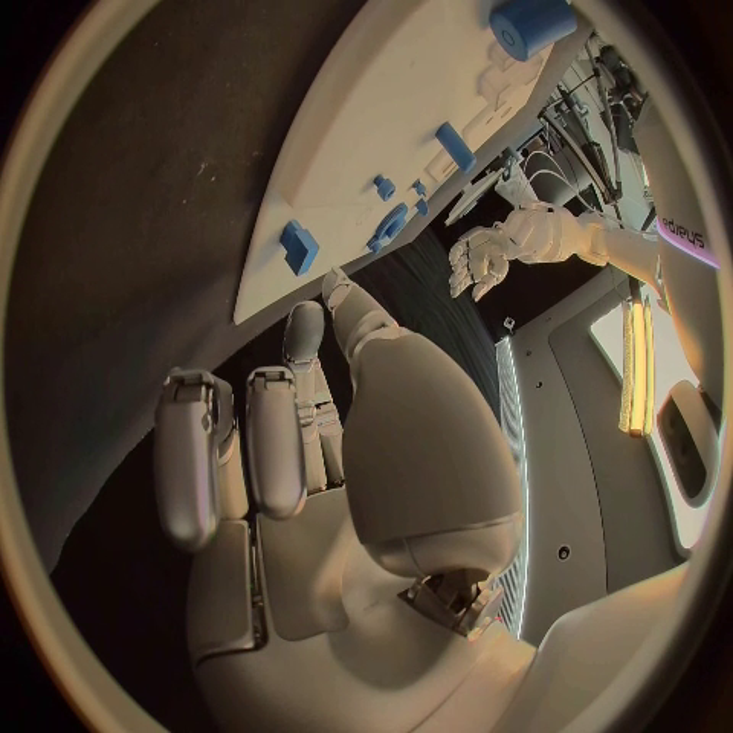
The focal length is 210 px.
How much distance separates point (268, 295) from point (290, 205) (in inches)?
4.33

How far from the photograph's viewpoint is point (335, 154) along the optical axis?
0.269ft

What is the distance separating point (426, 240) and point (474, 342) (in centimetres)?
105.2

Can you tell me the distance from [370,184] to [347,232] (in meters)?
0.090

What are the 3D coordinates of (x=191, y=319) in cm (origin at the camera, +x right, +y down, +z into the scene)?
(-11.9, -2.7, 11.6)

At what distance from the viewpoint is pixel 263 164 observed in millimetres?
76

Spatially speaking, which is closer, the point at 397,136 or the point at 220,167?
the point at 220,167

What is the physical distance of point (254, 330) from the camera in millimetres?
238

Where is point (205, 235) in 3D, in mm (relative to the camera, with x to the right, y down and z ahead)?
(-79, -54, 80)

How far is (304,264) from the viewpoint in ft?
0.432

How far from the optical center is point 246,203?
88 mm

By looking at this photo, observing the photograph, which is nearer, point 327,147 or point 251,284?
point 327,147

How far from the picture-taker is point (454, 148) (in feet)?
0.395

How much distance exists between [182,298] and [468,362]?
6.088 feet

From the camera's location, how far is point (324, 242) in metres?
0.193

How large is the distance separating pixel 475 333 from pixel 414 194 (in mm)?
2212

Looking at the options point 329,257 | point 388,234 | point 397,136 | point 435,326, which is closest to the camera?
point 397,136

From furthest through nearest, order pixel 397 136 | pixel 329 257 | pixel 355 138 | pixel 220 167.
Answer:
1. pixel 329 257
2. pixel 397 136
3. pixel 355 138
4. pixel 220 167

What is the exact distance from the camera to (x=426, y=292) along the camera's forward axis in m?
1.547

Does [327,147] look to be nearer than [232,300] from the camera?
Yes

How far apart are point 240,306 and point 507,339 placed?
335.6cm

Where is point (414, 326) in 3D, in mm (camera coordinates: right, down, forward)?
(331, -201, 1226)

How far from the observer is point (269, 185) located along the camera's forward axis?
88 mm
